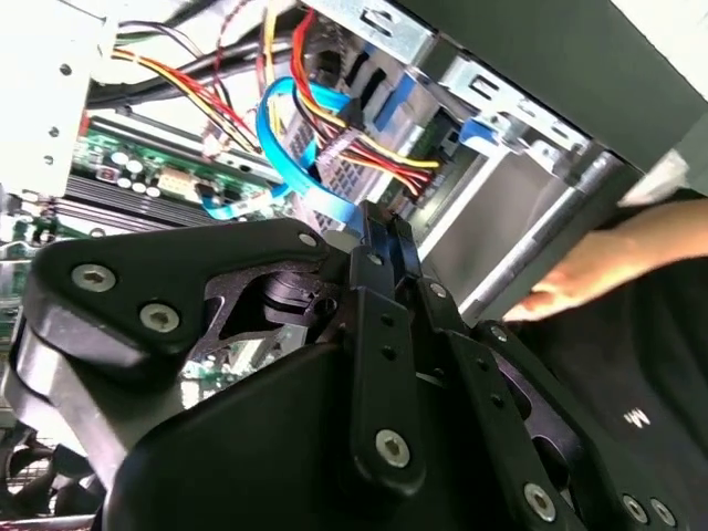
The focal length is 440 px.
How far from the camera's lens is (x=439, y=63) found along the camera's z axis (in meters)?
0.145

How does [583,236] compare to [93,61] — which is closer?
[93,61]

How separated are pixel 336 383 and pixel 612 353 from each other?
0.730m

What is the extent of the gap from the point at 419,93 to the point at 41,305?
0.561 ft

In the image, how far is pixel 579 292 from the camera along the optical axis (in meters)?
0.483

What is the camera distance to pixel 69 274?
68 mm

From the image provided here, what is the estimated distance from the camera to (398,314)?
0.097 metres

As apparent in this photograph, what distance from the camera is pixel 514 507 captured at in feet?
0.211

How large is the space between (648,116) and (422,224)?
0.342 ft

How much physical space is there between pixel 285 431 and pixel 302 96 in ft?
0.418

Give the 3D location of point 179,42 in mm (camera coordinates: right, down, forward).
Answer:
(-98, -125, 246)

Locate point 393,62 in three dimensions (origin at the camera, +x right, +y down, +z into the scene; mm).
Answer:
(21, -102, 220)

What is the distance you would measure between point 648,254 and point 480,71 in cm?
46.3

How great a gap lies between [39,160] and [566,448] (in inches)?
6.59

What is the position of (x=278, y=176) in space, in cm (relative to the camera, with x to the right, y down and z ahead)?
(-5.8, -6.7, 33.9)

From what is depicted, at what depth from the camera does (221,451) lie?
60 millimetres

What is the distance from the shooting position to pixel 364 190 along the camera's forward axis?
20.9cm

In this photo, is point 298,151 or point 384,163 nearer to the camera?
point 384,163

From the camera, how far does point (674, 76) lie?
6.67 inches

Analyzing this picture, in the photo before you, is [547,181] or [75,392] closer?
[75,392]

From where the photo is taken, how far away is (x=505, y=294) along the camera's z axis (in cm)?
23.7

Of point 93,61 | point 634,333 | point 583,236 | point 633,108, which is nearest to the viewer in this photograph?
point 93,61

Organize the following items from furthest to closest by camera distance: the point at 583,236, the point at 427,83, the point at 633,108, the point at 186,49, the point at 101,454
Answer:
the point at 186,49 → the point at 583,236 → the point at 427,83 → the point at 633,108 → the point at 101,454
